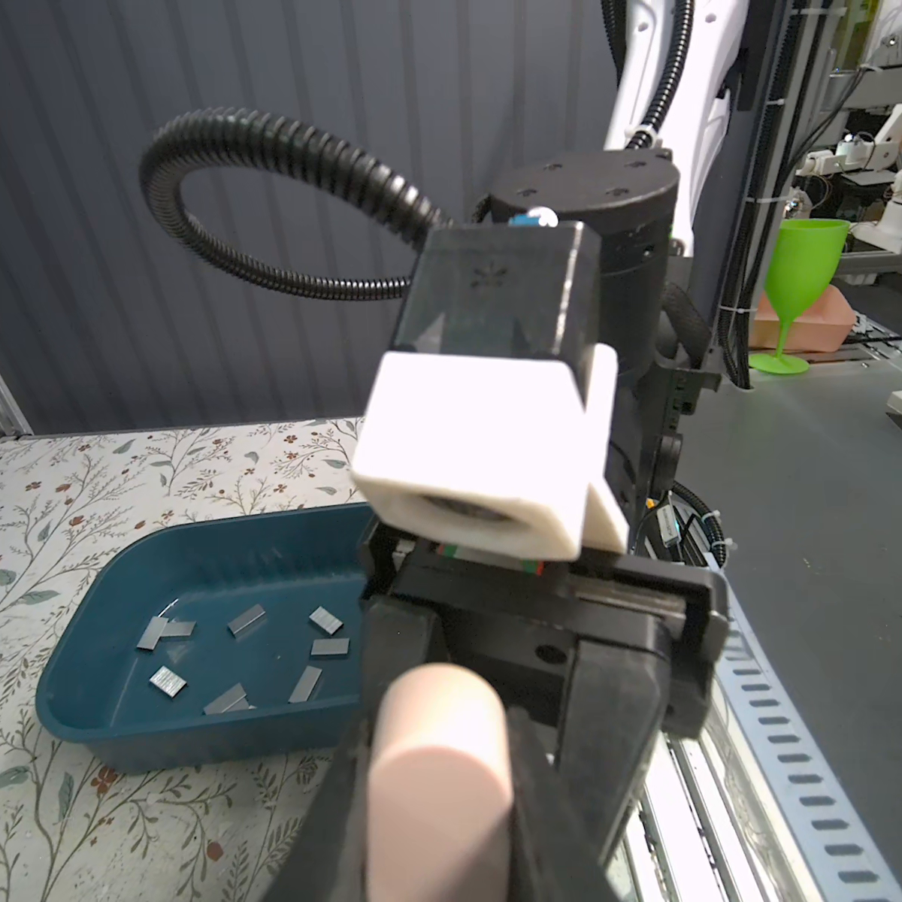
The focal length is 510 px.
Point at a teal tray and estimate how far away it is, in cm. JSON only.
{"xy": [119, 625], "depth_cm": 37.6}
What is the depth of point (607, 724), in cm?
10.9
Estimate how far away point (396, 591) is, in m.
0.137
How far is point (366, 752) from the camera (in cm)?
7.9
